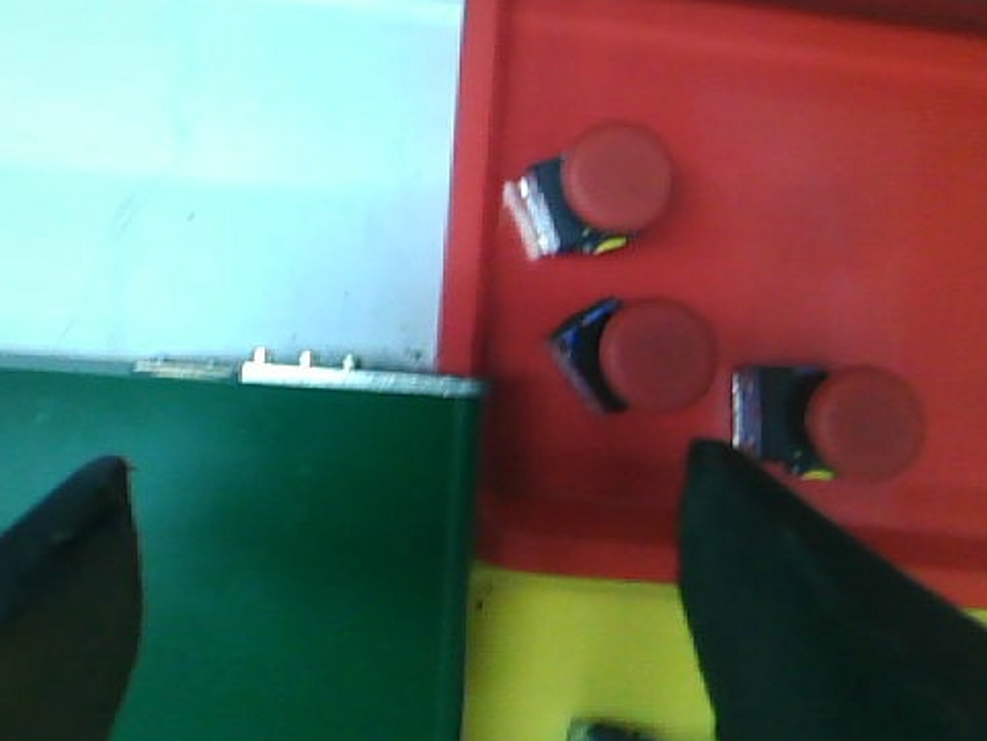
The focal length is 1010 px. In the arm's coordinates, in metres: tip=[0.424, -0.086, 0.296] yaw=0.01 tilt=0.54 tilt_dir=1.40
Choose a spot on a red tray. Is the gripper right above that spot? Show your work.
Red tray: pixel (864, 136)
Spot straight below the gripper: (357, 467)
Error right in the picture ≈ 0.211 m
Error up in the picture ≈ 0.125 m
Picture right, in the arm's axes = (cos(yaw), sin(yaw)) = (cos(0.01), sin(0.01)) = (1.000, 0.010)
Picture up, in the arm's axes = (-sin(yaw), cos(yaw)) = (-0.010, 1.000)
Move = error right × picture right + error up × picture up = 0.211 × (1.000, 0.010) + 0.125 × (-0.010, 1.000) = (0.210, 0.127) m
Target = tip + move = (0.424, -0.086) + (0.210, 0.127) = (0.634, 0.041) m
Length of the move = √(0.210² + 0.127²) = 0.245 m
Lined up (within 0.02 m)? 0.245 ≥ 0.02, so no
